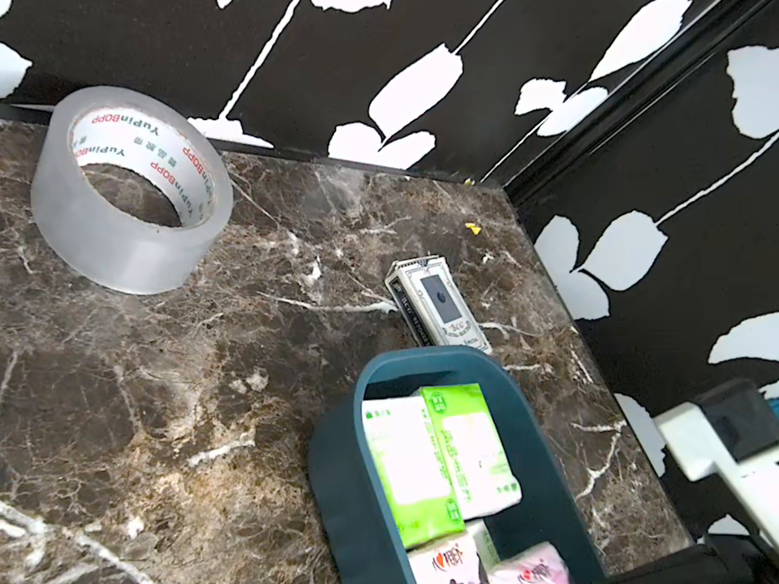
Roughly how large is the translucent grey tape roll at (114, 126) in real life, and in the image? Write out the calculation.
True size ≈ 10.6 cm
Opposite edges: (72, 267), (176, 113)
Apparent size = sqrt((176 - 72)^2 + (267 - 113)^2) = 186 px
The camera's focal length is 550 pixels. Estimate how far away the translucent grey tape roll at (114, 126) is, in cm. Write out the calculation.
Depth = focal length * true size / apparent size = 550 * 10.6 / 186 = 31.3 cm
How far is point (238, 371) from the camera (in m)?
0.327
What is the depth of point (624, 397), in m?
0.699
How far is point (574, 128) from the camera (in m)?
0.674
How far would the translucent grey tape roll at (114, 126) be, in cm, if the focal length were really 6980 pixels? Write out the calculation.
Depth = focal length * true size / apparent size = 6980 * 10.6 / 186 = 397.8 cm
